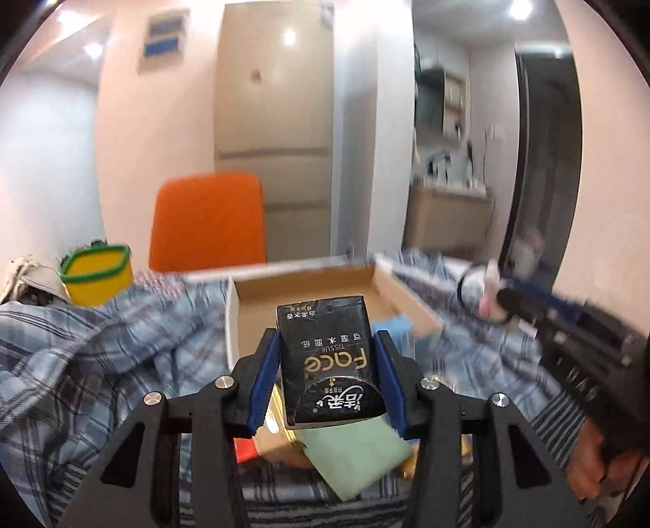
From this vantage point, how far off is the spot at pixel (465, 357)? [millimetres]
258 mm
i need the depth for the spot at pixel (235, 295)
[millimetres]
346 mm
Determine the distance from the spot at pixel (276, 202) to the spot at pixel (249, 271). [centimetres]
64.4 cm
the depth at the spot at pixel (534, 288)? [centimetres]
14.1 cm
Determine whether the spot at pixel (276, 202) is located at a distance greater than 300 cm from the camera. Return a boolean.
False
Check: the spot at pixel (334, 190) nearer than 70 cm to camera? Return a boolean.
False
